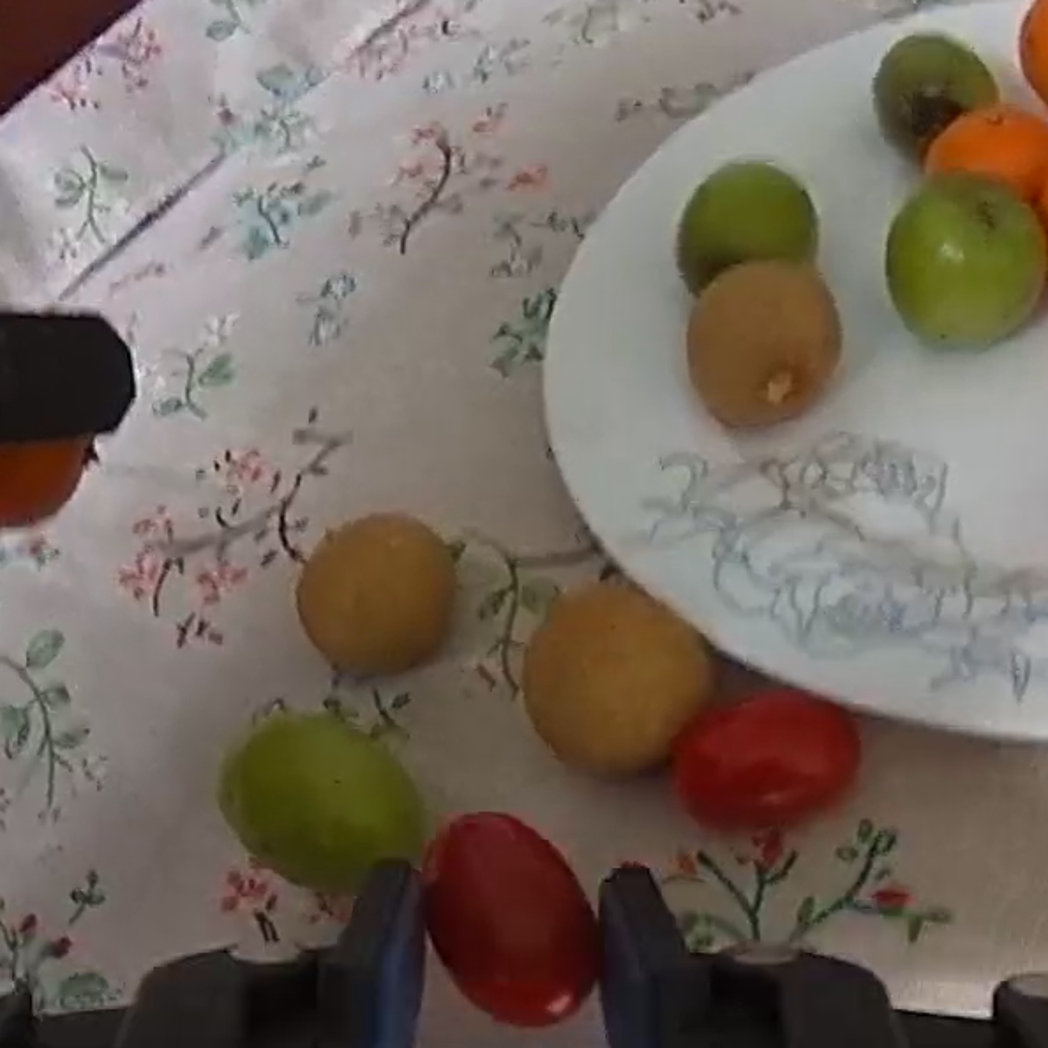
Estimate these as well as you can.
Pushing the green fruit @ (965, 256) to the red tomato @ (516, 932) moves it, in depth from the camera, closer
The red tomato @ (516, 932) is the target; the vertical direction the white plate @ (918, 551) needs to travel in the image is down.
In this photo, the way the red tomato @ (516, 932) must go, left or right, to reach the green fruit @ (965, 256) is right.
